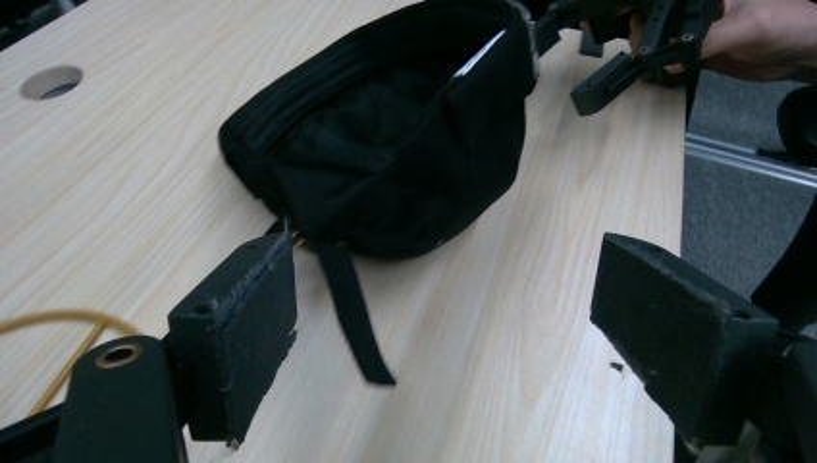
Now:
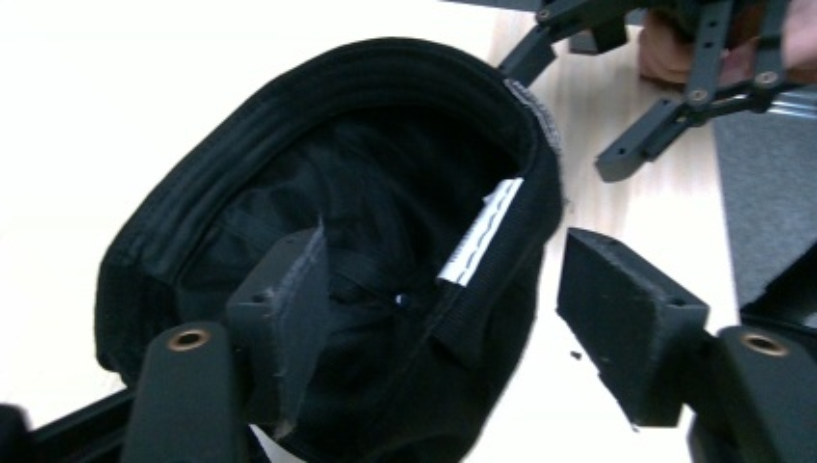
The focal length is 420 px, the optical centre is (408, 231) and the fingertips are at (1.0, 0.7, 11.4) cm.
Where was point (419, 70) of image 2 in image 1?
[455, 16]
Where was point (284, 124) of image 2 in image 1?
[356, 63]
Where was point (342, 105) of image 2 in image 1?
[400, 52]
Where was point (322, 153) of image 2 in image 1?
[380, 90]
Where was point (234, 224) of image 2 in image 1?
[308, 130]
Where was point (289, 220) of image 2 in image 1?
[349, 133]
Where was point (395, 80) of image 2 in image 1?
[438, 31]
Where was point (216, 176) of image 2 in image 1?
[303, 92]
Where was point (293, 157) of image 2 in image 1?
[358, 91]
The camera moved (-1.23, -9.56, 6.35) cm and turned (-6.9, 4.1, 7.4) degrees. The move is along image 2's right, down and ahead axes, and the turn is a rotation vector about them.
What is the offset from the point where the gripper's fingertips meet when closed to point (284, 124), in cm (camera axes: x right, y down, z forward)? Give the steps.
In image 1: (356, 63)
Lens distortion: small
Corrected for the turn = (356, 63) rotated by (6.9, -4.1, -7.4) degrees = (295, 9)
Disparity in y = 9 − 124 = -115 px
Pixels from centre = 9 − 231 = -222 px
Depth = (focal length × move down − pixels from centre × move ahead) / disparity = (420 × (-9.56) − (-222) × 6.35) / (-115) = (-4015.2 − (-1409.7)) / (-115) = -2605.5 / (-115) = 22.7 cm
Right of the camera = (x − centre x) × depth / focal length = (284 − 408) × 22.7 / 420 = -6.7 cm
Down from the camera = (y − centre y) × depth / focal length = (124 − 231) × 22.7 / 420 = -5.8 cm
From the fingertips = (right, down, depth) − fingertips = (-6.7, -5.8, 22.7) − (1.0, 0.7, 11.4) = (-7.7, -6.5, 11.3) cm
Between the fingers? no
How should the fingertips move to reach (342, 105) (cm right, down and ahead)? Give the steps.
In image 1: (400, 52)
Lens distortion: small
Corrected for the turn = (400, 52) rotated by (6.9, -4.1, -7.4) degrees = (340, -8)
Disparity in y = -8 − 105 = -113 px
Pixels from centre = -8 − 231 = -239 px
Depth = (focal length × move down − pixels from centre × move ahead) / disparity = (420 × (-9.56) − (-239) × 6.35) / (-113) = (-4015.2 − (-1517.65)) / (-113) = -2497.55 / (-113) = 22.1 cm
Right of the camera = (x − centre x) × depth / focal length = (342 − 408) × 22.1 / 420 = -3.5 cm
Down from the camera = (y − centre y) × depth / focal length = (105 − 231) × 22.1 / 420 = -6.6 cm
From the fingertips = (right, down, depth) − fingertips = (-3.5, -6.6, 22.1) − (1.0, 0.7, 11.4) = (-4.5, -7.3, 10.7) cm
Between the fingers? no
